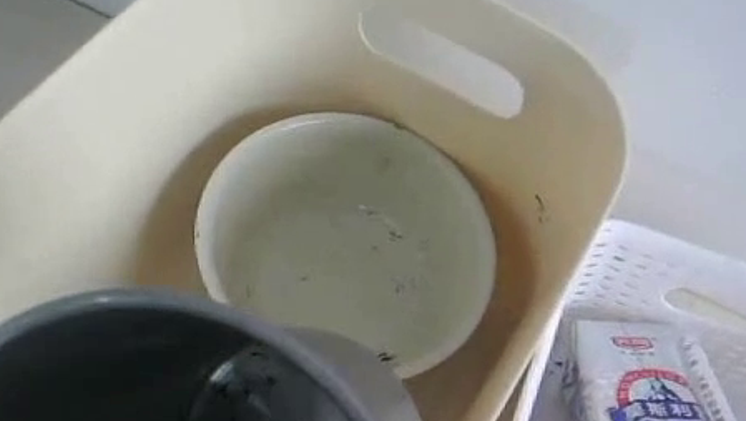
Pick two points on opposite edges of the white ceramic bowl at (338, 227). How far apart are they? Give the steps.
Physical span ≈ 12.4 cm
Edges: (213, 173), (490, 290)
Apparent span = √((490 - 213)² + (290 - 173)²) = 301 px
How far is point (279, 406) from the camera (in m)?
0.163
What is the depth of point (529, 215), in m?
0.353
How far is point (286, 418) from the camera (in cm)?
16.3
